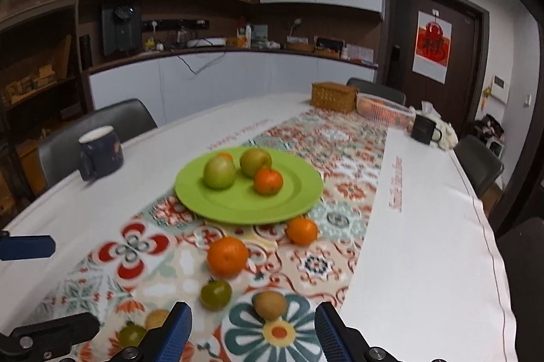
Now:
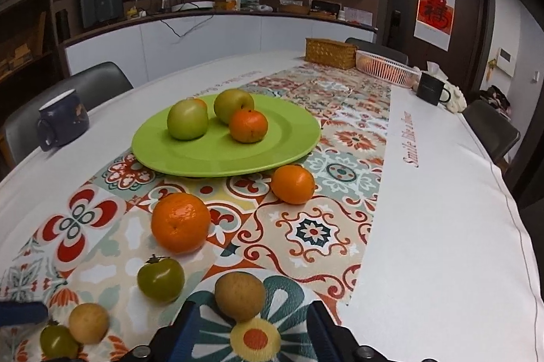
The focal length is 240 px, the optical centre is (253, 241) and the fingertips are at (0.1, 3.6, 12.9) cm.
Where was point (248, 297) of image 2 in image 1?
[276, 305]
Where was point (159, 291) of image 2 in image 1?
[216, 302]
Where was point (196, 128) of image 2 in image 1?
[228, 180]
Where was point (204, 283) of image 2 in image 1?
[243, 297]
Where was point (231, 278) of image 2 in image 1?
[266, 293]
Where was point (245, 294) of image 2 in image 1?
[274, 302]
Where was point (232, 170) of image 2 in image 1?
[259, 219]
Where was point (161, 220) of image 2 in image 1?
[217, 254]
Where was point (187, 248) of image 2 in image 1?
[231, 274]
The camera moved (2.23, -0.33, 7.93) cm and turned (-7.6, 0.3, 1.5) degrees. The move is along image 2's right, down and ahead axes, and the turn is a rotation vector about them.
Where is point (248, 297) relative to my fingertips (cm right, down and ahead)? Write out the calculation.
Same point in image 1: (276, 305)
Lens distortion: too large to triangulate
Estimated depth ≈ 12.1 cm
Right of the camera = (x - centre x) · depth / focal length = (248 - 253) · 12.1 / 240 = -0.3 cm
Down from the camera = (y - centre y) · depth / focal length = (297 - 241) · 12.1 / 240 = 2.8 cm
From the fingertips = (right, down, depth) - fingertips = (-0.3, 2.8, 12.1) - (0.1, 3.6, 12.9) = (-0.4, -0.8, -0.8) cm
Would the fingertips close on that exact spot? yes
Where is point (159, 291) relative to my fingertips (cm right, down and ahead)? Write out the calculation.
Same point in image 1: (216, 302)
Lens distortion: too large to triangulate
Estimated depth ≈ 12.7 cm
Right of the camera ≈ -5.3 cm
Down from the camera ≈ 2.9 cm
From the fingertips = (right, down, depth) - fingertips = (-5.3, 2.9, 12.7) - (0.1, 3.6, 12.9) = (-5.4, -0.7, -0.2) cm
Would the fingertips close on that exact spot? no
